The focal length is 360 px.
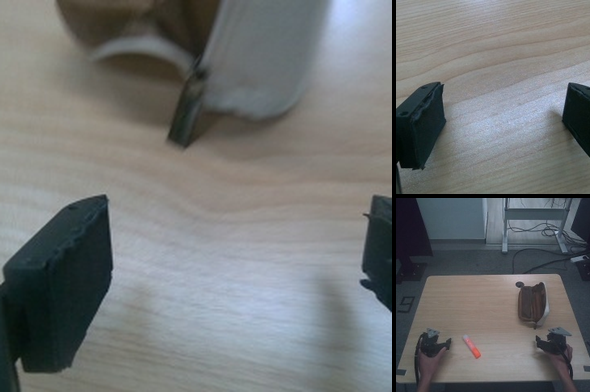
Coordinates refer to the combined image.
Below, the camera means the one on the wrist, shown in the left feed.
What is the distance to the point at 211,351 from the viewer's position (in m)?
0.109

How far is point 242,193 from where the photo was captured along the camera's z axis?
137mm

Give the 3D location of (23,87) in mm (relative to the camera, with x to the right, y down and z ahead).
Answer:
(-84, -53, 176)

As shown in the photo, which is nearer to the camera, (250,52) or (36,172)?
(250,52)

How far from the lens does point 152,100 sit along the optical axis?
0.544 feet

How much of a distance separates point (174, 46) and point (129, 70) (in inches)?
2.06

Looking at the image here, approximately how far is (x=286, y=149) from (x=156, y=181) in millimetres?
56

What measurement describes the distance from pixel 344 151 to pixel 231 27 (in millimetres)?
68

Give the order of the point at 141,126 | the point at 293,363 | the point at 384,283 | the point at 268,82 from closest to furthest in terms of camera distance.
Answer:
the point at 384,283, the point at 293,363, the point at 268,82, the point at 141,126

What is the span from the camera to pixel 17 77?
18.0 centimetres

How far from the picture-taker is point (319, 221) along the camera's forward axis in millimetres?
130

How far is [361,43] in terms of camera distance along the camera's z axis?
17.9 cm

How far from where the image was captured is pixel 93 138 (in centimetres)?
15.6

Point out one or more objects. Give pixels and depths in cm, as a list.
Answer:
- pouch [253, 49]: 12.5 cm

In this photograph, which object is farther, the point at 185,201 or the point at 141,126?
the point at 141,126

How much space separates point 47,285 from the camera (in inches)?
2.52

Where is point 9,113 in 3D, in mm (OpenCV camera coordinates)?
(-87, -38, 167)

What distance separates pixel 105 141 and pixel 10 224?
50 millimetres
